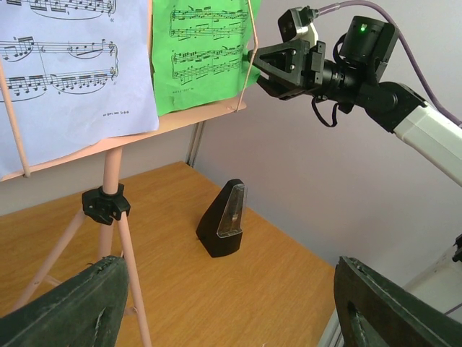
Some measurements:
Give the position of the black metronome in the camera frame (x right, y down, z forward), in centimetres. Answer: [-2.4, 15.1, 70.8]
